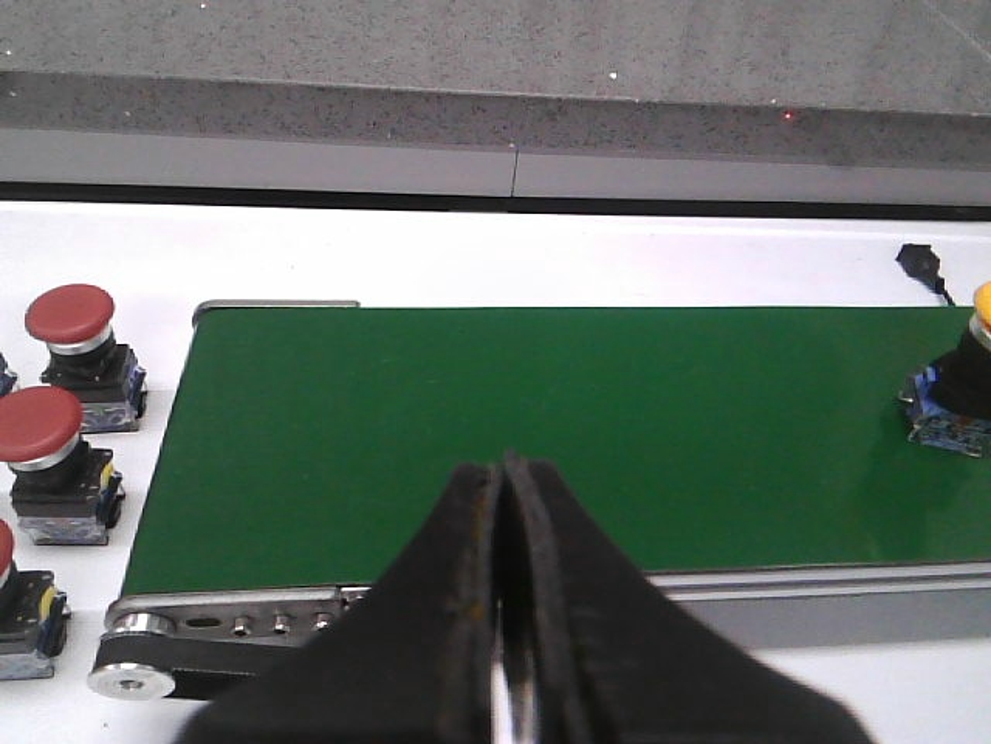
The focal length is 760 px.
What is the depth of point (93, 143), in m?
0.513
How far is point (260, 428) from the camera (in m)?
0.324
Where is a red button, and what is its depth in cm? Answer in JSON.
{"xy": [70, 313], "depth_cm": 35.4}
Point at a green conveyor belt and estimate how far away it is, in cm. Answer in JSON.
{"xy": [728, 437], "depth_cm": 33.9}
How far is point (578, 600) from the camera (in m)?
0.073
